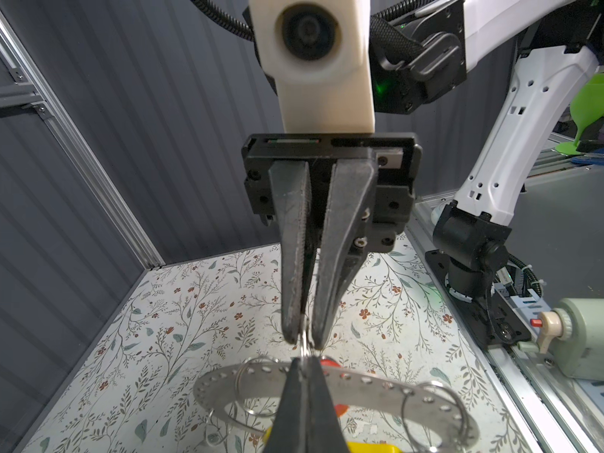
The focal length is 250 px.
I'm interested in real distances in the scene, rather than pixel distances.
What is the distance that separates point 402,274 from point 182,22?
633 mm

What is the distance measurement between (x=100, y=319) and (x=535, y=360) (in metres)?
0.843

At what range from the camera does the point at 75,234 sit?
59.1 centimetres

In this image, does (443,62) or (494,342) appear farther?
(494,342)

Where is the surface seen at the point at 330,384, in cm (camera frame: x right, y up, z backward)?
(1.1, -5.6, -9.7)

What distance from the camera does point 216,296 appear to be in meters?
0.578

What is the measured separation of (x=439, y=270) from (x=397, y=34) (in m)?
0.402

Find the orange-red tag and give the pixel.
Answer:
[339,410]

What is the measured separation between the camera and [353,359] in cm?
39.0

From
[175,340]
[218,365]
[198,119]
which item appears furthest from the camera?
[198,119]

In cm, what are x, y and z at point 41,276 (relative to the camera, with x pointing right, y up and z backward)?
(-52.2, -9.3, -51.1)

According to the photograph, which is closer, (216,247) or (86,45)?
(86,45)

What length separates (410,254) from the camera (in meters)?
0.536

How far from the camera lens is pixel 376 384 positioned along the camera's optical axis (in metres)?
0.093

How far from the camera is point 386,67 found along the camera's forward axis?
186 millimetres

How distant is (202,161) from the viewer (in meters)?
0.642

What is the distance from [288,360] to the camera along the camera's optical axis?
0.414 m

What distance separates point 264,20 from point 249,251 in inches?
24.76
